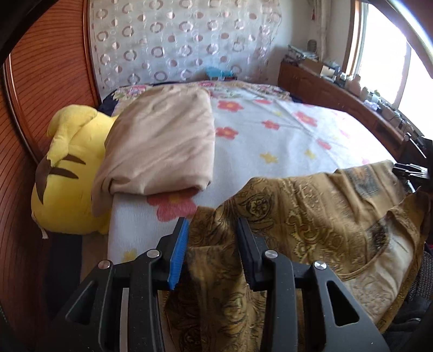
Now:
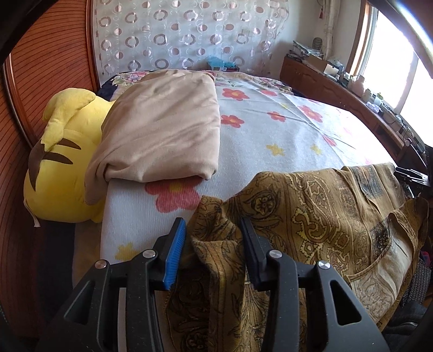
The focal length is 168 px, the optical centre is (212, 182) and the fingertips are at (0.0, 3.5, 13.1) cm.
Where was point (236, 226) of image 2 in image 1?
[228, 229]
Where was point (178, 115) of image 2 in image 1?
[174, 130]
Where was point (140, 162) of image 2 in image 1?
[140, 177]
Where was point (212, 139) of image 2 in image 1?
[206, 152]
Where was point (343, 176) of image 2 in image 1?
[335, 179]
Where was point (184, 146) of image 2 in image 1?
[180, 160]
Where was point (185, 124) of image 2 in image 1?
[181, 139]
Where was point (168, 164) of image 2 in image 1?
[166, 178]
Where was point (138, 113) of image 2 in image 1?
[138, 131]
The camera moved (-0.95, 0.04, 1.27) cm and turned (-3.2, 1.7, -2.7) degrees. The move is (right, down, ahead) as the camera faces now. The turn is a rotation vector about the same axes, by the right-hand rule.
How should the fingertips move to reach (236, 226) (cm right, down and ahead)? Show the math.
In image 1: (228, 229)
Lens distortion: small
With the camera's turn undone = (228, 229) rotated by (3.2, -1.7, 2.7) degrees = (221, 220)
Shift in x = 221 - 236 = -15 px
Pixels from centre = 221 - 212 = 9 px
Depth = (focal length * move right - pixels from centre * move ahead) / shift = (168 * (-0.95) - 9 * 1.27) / (-15) = (-159.6 - 11.43) / (-15) = -171.03 / (-15) = 11.4 cm
Right of the camera = (x - centre x) * depth / focal length = (236 - 212) * 11.4 / 168 = 1.6 cm
Down from the camera = (y - centre y) * depth / focal length = (226 - 182) * 11.4 / 168 = 3.0 cm
Offset = (right, down, depth) - fingertips = (1.6, 3.0, 11.4) - (0.0, 3.5, 13.1) = (1.6, -0.5, -1.7) cm
Would the fingertips close on that exact spot? yes
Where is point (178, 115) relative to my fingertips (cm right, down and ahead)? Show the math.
In image 1: (174, 130)
Lens distortion: small
With the camera's turn undone = (174, 130) rotated by (3.2, -1.7, 2.7) degrees = (171, 117)
Shift in x = 171 - 178 = -7 px, too small to triangulate
Estimated depth ≈ 17.7 cm
Right of the camera ≈ -3.9 cm
Down from the camera ≈ -7.6 cm
Offset = (right, down, depth) - fingertips = (-3.9, -7.6, 17.7) - (0.0, 3.5, 13.1) = (-3.9, -11.1, 4.6) cm
Would the fingertips close on that exact spot? no
